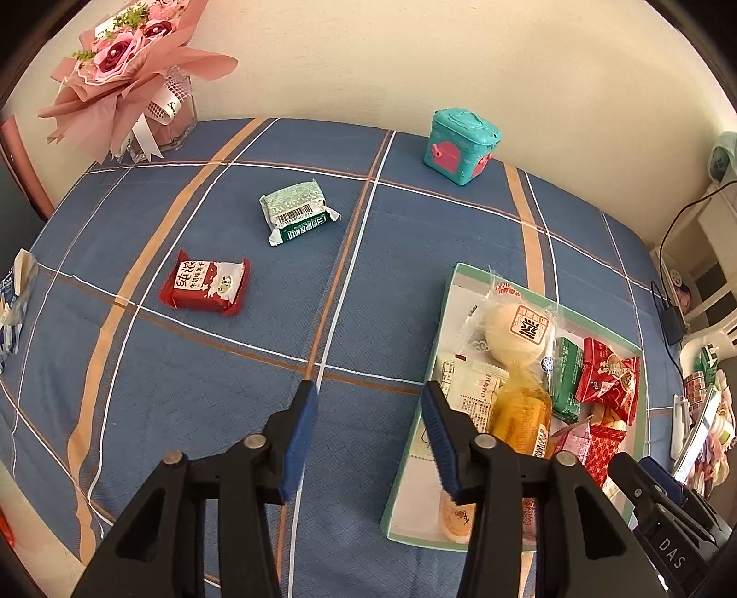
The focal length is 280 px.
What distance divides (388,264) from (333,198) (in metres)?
0.103

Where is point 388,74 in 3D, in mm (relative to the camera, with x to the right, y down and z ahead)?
(34, -384, 327)

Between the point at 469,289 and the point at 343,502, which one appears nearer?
the point at 343,502

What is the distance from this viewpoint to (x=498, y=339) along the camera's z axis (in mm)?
209

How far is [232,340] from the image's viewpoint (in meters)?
0.218

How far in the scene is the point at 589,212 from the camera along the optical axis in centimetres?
37.9

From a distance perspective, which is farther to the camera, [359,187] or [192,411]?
[359,187]

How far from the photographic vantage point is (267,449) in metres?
0.071

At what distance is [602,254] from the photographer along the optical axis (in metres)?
0.330

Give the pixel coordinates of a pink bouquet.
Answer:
(125, 68)

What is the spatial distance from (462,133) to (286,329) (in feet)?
0.967

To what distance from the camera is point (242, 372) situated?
0.685ft

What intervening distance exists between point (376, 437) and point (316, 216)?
205mm

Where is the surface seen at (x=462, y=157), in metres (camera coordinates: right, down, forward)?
(0.119, -0.199, 0.300)

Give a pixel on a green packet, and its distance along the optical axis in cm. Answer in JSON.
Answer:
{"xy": [296, 212], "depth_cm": 25.2}

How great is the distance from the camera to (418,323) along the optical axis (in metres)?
0.244

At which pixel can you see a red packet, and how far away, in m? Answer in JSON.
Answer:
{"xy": [205, 287], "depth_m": 0.211}

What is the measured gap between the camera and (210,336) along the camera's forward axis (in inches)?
8.56

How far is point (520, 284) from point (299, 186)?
0.258 meters

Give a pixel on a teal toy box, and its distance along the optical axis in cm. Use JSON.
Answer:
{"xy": [461, 145], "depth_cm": 28.6}

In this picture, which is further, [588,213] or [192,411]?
[588,213]
